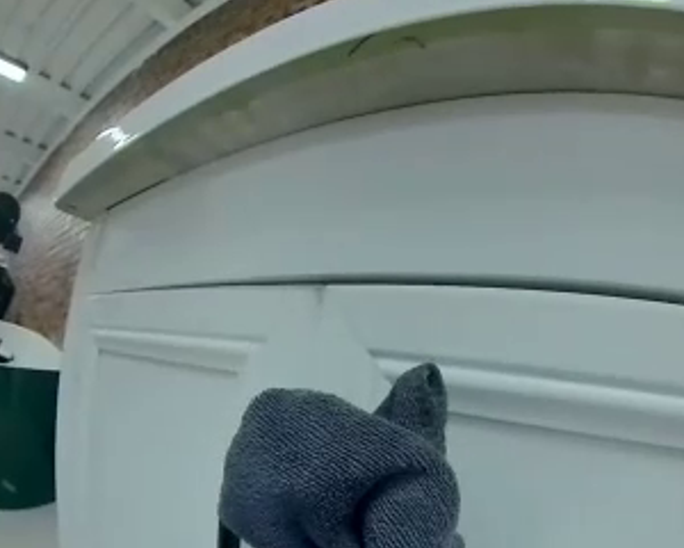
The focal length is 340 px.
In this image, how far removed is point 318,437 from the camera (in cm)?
9.0

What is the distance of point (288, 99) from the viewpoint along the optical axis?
196 millimetres

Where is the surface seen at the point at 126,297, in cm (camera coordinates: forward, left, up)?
(27.3, 17.8, -1.1)

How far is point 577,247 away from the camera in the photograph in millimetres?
113

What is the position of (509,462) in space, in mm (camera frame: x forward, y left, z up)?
(99, -59, -64)

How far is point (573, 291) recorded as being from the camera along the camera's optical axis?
11.0 cm

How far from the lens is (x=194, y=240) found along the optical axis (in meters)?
0.239

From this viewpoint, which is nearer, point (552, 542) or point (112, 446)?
point (552, 542)

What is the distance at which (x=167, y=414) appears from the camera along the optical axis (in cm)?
21.0

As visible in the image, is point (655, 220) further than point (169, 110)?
No

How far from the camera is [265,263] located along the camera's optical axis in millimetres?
194

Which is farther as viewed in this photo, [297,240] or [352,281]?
[297,240]

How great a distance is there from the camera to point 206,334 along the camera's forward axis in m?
0.205

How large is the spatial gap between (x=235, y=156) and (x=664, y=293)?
0.827 feet

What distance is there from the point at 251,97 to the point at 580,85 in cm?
16.5

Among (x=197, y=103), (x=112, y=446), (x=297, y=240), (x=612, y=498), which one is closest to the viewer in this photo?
(x=612, y=498)

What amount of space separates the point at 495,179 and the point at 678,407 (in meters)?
0.113

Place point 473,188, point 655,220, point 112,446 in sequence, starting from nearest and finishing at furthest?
1. point 655,220
2. point 473,188
3. point 112,446

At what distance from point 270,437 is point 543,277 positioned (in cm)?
11.0

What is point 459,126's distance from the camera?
0.159m

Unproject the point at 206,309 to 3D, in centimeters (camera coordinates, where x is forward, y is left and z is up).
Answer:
(21.1, 8.4, -1.9)

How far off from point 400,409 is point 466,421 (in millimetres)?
32

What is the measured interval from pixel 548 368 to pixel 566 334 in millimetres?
14
